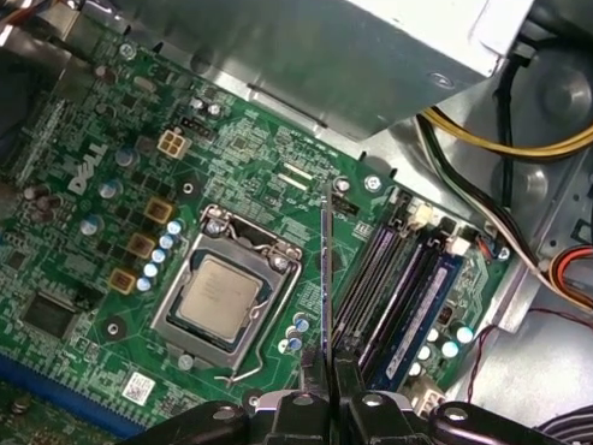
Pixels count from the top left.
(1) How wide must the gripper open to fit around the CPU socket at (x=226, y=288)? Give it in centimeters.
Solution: 4.8 cm
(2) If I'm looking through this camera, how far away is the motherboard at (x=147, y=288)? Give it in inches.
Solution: 8.6 in
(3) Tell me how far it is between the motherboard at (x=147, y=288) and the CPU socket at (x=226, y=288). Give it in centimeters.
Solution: 3.6 cm
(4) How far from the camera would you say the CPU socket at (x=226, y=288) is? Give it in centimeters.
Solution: 22.1 cm
